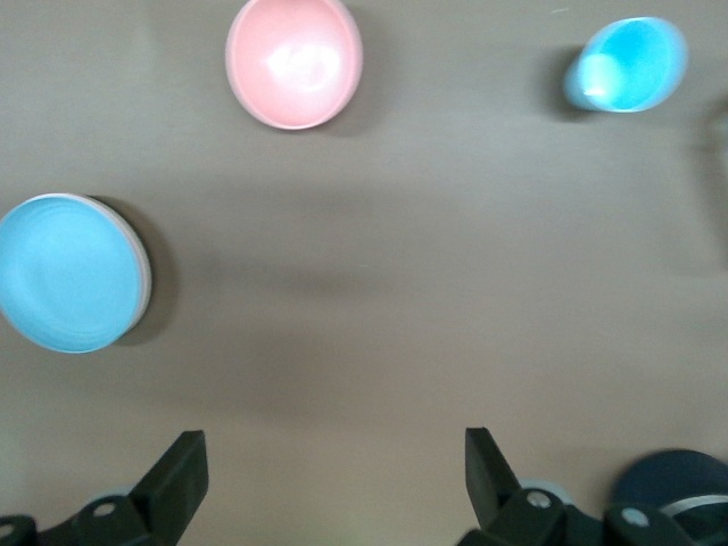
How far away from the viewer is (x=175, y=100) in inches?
20.72

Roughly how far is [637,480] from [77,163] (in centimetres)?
80.9

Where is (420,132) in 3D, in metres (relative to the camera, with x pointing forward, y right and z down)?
(0.500, 0.061, -0.162)

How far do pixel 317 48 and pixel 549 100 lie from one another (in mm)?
261

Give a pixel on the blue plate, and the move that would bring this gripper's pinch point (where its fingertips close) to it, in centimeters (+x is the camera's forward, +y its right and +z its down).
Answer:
(68, 274), offset (41.0, -38.1, -6.0)

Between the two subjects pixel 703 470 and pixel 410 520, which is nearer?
pixel 703 470

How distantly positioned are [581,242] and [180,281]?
0.50m

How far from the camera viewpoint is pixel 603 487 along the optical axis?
574mm

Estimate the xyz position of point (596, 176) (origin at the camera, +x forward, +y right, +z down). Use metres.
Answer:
(0.487, 0.256, -0.109)

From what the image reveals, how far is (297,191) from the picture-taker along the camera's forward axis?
534mm

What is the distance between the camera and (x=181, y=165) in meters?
0.54

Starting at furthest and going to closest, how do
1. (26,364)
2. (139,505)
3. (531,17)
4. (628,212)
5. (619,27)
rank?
(26,364)
(628,212)
(531,17)
(619,27)
(139,505)

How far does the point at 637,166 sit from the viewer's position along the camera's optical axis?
47.9 centimetres

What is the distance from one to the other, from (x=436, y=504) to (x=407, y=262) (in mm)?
348

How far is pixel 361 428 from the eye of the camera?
0.60 meters

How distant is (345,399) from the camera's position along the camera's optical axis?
59.0 cm

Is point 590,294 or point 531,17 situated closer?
point 531,17

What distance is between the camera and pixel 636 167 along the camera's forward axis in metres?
0.48
